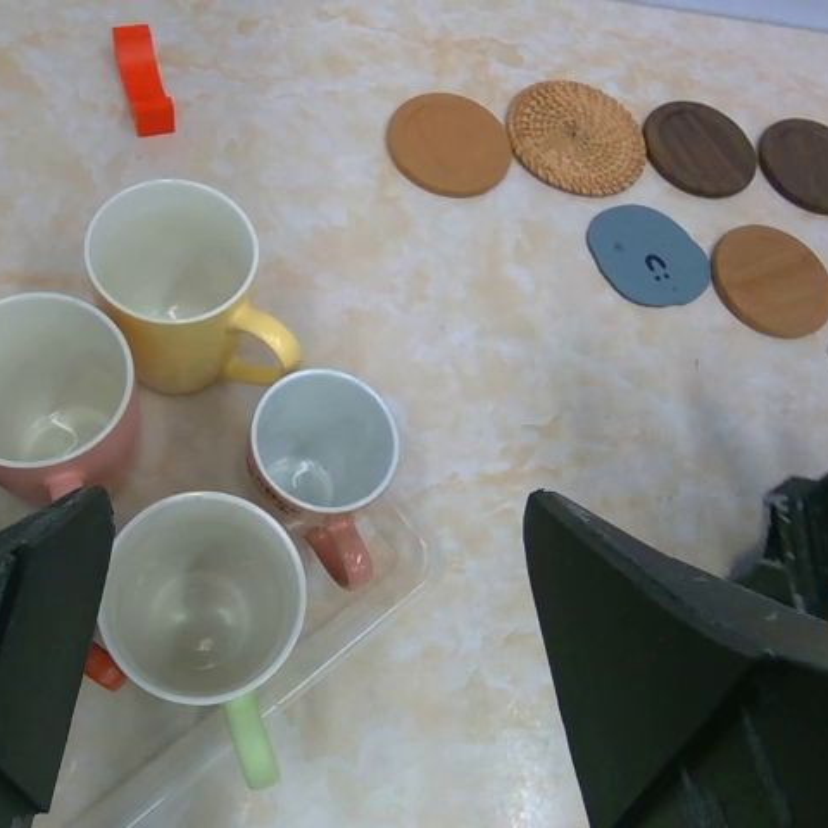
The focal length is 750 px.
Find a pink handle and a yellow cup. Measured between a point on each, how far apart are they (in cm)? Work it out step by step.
Pink handle: at (333, 539), depth ≈ 34.1 cm
Yellow cup: at (169, 249), depth ≈ 39.6 cm
Offset in the image plane ≈ 16.8 cm
Depth offset = 39.6 - 34.1 = 5.5 cm
Distance = √(offset in the image plane² + depth offset²) = √(16.8² + 5.5²) = 17.7 cm
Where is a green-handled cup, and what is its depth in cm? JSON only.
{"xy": [200, 616], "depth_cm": 38.4}
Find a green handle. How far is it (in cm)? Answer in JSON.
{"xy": [242, 711], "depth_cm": 28.6}
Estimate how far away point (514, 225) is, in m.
0.512
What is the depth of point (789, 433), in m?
0.478
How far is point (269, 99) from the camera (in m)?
0.526
